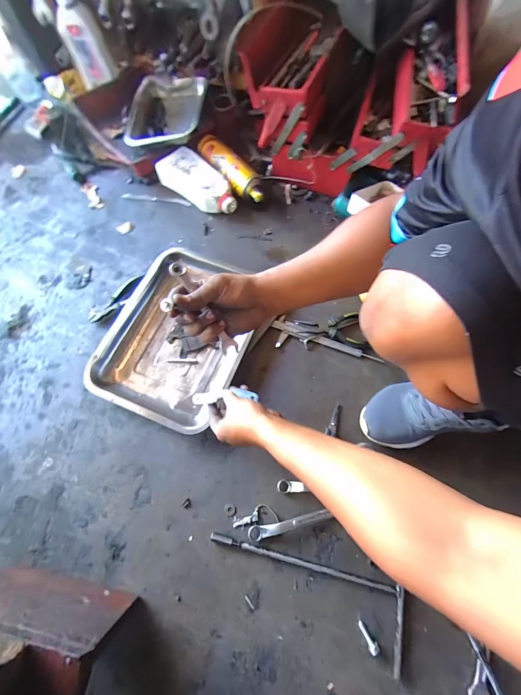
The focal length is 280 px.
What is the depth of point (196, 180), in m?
0.682
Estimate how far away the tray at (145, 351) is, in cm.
58.1
